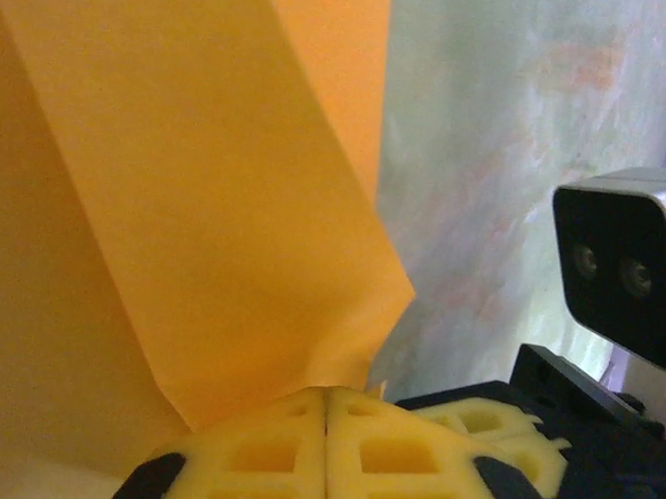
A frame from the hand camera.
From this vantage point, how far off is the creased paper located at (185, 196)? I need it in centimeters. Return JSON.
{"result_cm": 6.7}
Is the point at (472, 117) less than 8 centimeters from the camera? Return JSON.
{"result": false}
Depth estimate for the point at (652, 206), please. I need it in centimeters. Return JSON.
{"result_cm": 9.6}
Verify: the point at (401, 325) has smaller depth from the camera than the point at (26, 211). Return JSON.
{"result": false}
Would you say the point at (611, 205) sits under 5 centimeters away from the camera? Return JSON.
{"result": false}
